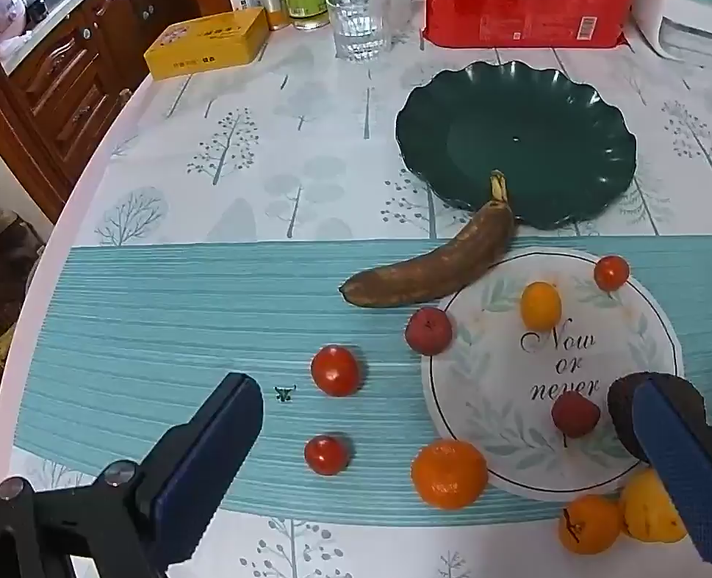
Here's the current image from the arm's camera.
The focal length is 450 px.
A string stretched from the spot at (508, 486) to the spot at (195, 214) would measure 0.374 m.
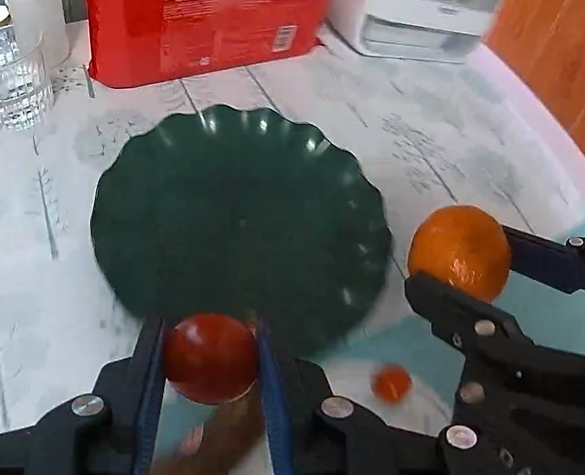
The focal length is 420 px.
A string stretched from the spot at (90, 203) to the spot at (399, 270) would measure 0.276 m.
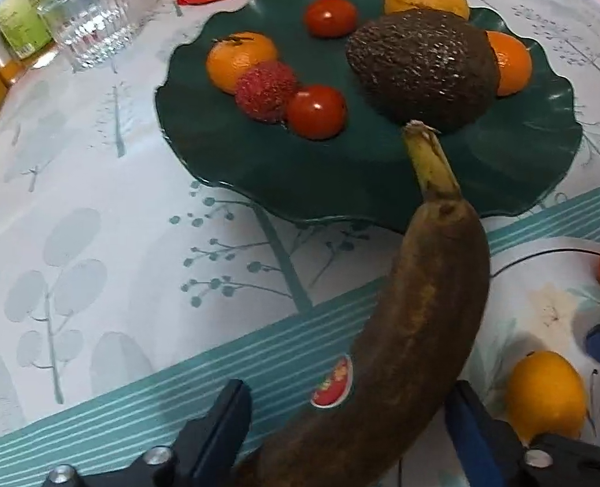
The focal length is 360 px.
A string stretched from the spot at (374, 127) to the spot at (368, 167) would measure 0.028 m.
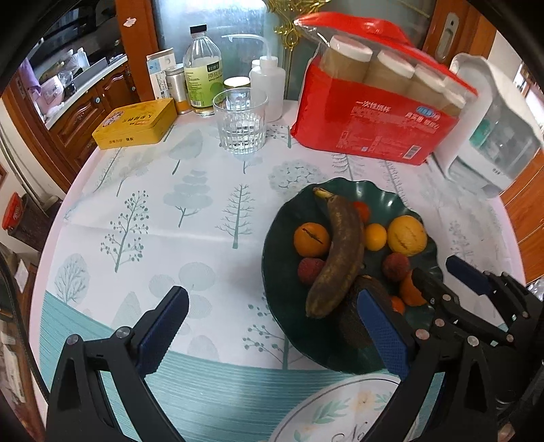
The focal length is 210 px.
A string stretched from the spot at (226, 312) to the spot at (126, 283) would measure 0.137 m.
